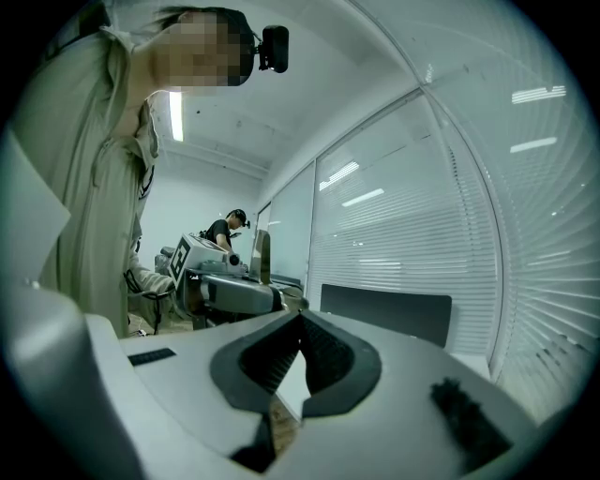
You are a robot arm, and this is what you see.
At what distance from the camera does the surface at (397,185) appear?
Answer: 71 cm.
Compared with the surface at (389,154), is the surface at (201,140) closer to the camera?
Answer: Nope.
Give me the direct distance from the surface at (337,112) to the surface at (201,140).
Answer: 301 cm.
What's the camera's distance to the surface at (245,114)?
Answer: 201 cm.
What's the straight distance from the surface at (389,154) over to the surface at (245,114)?
Answer: 266 cm.
Between the surface at (397,185) and the surface at (211,163), how far is it?
Answer: 384 cm.
What is the distance between the camera and the surface at (337,112)?
Answer: 137 cm.
Please tell me the depth of the surface at (211,163) as seen from the camera.
Answer: 289 cm.
